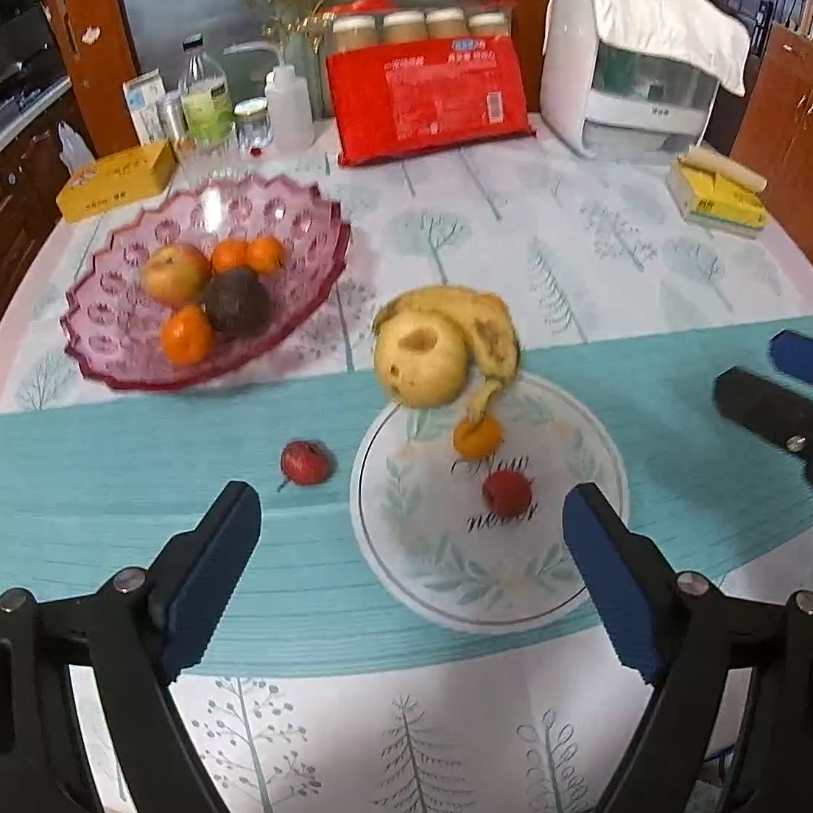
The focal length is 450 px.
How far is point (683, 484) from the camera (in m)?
0.303
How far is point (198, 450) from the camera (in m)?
0.326
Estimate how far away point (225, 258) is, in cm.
39.6
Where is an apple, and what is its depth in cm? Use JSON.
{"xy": [173, 277], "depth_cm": 36.5}
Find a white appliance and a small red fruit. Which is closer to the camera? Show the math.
White appliance: pixel (639, 54), depth ≈ 43.7 cm
Small red fruit: pixel (504, 490), depth ≈ 28.1 cm
Depths: 28.1 < 43.7
Closer to the camera: small red fruit
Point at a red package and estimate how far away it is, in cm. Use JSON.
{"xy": [431, 94], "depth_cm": 50.7}
